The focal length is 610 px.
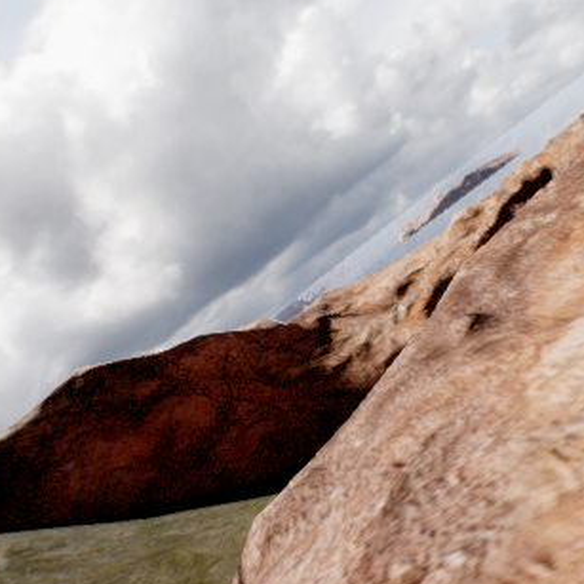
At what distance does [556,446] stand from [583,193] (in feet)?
53.9

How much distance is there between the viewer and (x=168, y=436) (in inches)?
1051

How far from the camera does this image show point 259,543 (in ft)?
36.2

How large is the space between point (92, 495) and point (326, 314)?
72.1 ft

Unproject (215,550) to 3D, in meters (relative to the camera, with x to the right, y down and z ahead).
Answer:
(-1.93, 6.64, 15.12)

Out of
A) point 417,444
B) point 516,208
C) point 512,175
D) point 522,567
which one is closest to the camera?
point 522,567

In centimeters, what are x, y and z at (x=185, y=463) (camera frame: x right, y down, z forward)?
(-461, 753, 2614)

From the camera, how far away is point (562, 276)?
1636 centimetres

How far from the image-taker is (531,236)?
65.5 ft

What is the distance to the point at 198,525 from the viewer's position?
61.0ft

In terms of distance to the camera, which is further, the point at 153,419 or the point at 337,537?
the point at 153,419

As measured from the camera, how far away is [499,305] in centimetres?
1705

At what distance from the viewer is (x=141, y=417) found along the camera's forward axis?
2694cm

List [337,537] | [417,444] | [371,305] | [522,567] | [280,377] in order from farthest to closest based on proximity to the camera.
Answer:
1. [371,305]
2. [280,377]
3. [417,444]
4. [337,537]
5. [522,567]

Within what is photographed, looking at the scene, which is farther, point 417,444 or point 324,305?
point 324,305

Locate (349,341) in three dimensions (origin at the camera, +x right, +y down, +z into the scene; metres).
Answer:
(3.39, 3.05, 35.65)

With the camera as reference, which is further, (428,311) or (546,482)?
(428,311)

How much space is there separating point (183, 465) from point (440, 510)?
20357mm

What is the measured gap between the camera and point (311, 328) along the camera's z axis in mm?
38437

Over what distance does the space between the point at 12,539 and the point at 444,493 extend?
1708 centimetres

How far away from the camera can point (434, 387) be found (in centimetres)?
1247

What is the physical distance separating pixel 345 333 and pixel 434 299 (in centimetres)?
660

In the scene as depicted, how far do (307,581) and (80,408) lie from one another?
69.3ft
